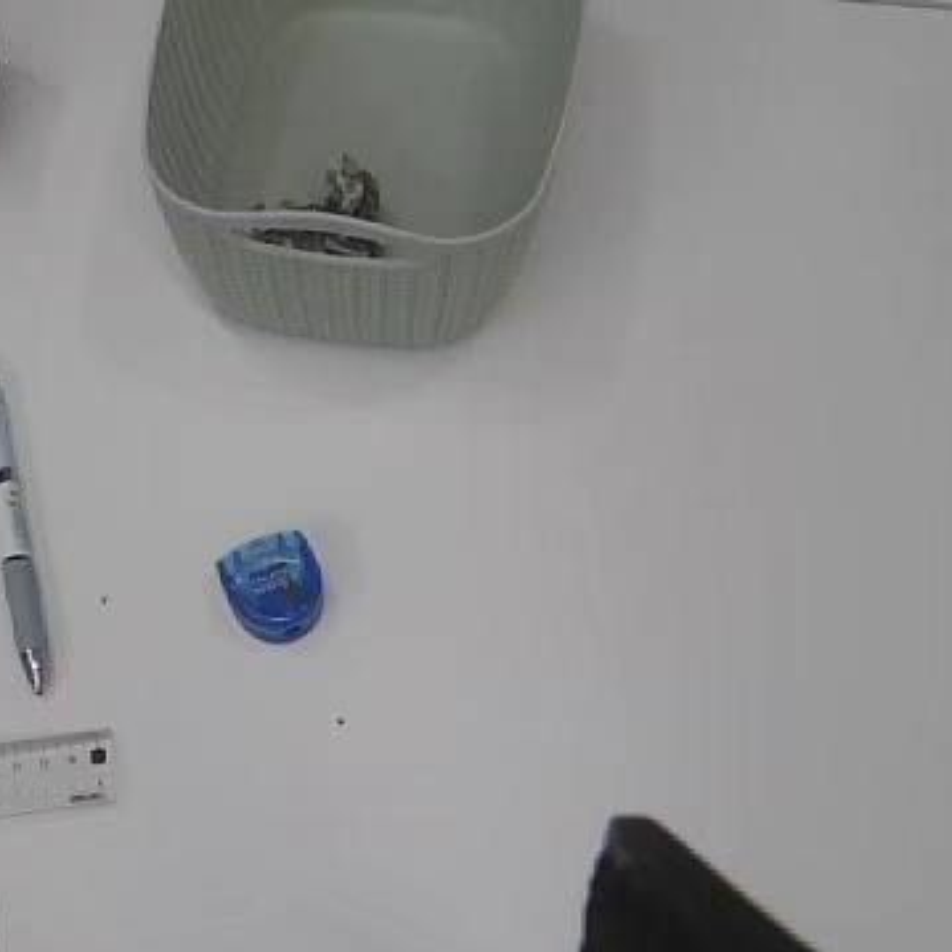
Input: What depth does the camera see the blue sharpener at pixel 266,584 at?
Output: About 19.1 in
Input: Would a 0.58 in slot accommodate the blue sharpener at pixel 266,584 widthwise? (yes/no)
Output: No
